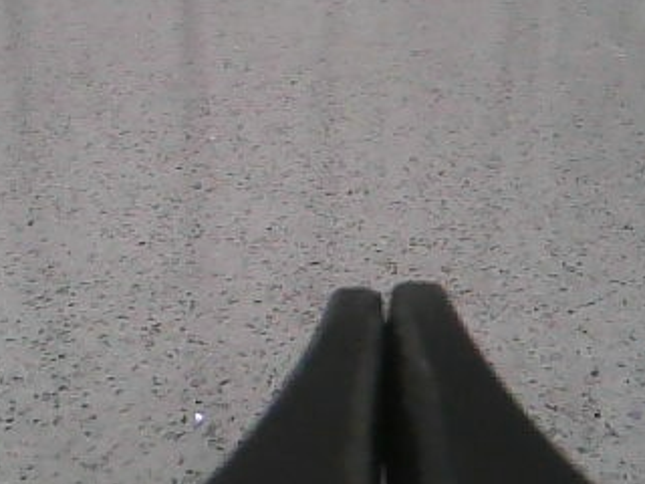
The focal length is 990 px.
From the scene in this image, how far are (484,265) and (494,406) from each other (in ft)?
0.92

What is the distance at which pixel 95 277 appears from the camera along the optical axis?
36.5 cm

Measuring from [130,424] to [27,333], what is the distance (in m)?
0.06

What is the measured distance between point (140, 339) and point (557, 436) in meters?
0.13

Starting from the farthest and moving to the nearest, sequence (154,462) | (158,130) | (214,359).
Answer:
(158,130)
(214,359)
(154,462)

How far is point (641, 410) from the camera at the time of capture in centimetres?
29.7

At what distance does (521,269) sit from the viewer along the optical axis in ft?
1.20

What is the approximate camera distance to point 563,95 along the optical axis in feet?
1.70

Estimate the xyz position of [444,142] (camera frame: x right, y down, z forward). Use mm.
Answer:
(57, -47, 465)

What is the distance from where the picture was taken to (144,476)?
0.917 ft

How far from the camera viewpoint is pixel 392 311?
0.361 ft

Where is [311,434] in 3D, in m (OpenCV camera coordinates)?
(-0.001, 0.016, 0.086)

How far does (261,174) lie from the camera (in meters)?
0.44

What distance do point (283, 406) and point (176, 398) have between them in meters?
0.22

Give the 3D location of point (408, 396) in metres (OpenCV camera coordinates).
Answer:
(0.008, 0.014, 0.095)

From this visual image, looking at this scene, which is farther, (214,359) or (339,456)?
(214,359)

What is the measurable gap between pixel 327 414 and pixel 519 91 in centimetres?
45.8

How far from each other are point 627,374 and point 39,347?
0.18 metres

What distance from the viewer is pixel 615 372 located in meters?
0.31

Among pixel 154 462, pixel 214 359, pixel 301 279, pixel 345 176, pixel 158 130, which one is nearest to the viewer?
pixel 154 462

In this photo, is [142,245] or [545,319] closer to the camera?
[545,319]

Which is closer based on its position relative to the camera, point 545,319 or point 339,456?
point 339,456

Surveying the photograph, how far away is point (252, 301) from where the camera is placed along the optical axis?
0.35 m
